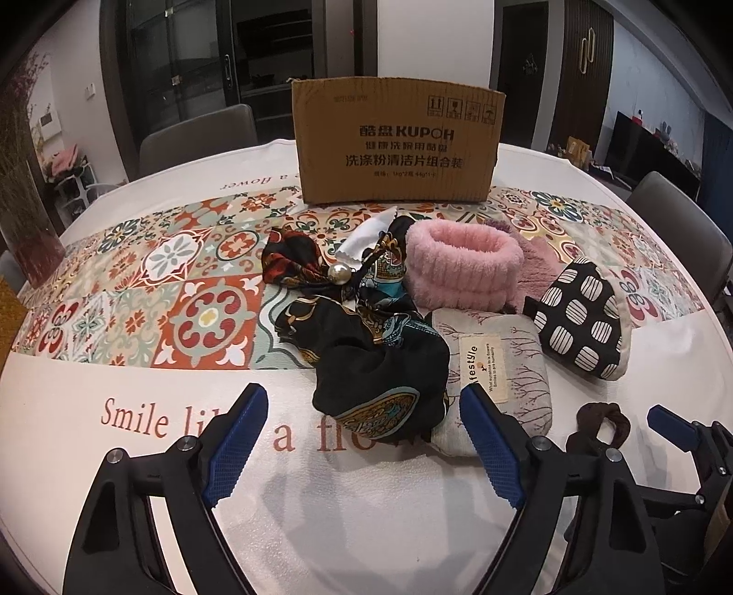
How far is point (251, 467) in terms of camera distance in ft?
0.442

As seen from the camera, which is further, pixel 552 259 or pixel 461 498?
pixel 552 259

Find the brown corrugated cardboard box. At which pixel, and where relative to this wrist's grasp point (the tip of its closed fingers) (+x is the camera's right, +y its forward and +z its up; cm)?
(397,144), offset (3.7, 13.1, 21.2)

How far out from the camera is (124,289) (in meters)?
0.236

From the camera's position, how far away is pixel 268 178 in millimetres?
395

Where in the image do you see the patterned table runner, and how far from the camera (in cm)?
(151,293), 22.9 cm

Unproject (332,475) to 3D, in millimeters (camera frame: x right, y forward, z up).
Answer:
(-17, 134, -89)

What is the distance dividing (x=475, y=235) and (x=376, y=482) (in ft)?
0.564

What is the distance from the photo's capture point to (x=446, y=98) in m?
0.220

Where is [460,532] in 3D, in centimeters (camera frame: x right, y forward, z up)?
(5.1, 10.9, -11.8)

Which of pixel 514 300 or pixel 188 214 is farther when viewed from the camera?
pixel 188 214

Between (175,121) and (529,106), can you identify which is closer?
(175,121)

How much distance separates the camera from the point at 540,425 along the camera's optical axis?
119mm

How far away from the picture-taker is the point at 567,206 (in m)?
0.357

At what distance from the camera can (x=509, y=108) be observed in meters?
2.288

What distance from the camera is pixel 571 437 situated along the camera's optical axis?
0.132 metres

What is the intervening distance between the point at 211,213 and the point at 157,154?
1.710ft

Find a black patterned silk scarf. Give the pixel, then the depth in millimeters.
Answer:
[376, 366], 125 millimeters

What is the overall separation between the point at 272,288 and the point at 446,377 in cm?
16.0

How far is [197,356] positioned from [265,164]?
0.409 m
